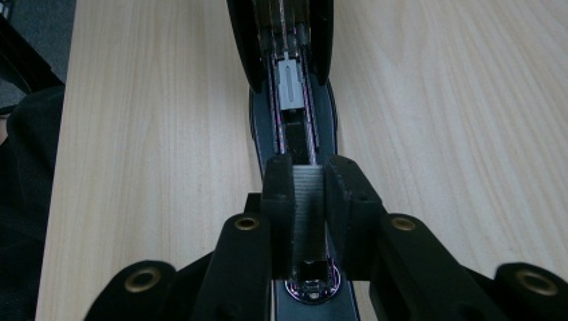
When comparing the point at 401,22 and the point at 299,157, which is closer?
the point at 299,157

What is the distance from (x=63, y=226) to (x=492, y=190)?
261 mm

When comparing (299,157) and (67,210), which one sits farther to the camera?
(67,210)

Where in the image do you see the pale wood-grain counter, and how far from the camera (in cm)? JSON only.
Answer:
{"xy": [154, 134], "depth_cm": 19.6}

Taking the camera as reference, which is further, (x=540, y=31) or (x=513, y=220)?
(x=540, y=31)

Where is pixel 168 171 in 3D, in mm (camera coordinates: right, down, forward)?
(-74, 8, 187)

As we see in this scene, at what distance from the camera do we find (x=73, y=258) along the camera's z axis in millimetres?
176

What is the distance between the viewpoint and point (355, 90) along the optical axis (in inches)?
7.63

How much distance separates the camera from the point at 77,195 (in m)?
0.19

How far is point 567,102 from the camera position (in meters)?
0.18

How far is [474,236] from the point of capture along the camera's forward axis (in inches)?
6.33

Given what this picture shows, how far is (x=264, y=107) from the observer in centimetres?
17.1

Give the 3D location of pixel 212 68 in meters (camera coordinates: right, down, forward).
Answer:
(-0.051, -0.066, 0.208)

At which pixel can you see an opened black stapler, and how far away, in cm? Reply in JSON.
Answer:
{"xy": [291, 126], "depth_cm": 15.1}

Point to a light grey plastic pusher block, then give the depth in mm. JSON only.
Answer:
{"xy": [288, 84], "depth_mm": 148}

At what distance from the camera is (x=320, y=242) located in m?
0.11

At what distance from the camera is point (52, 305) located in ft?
0.55

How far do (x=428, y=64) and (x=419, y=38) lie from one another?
22mm

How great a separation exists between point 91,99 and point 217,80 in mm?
93

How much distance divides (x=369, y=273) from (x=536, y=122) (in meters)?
0.17
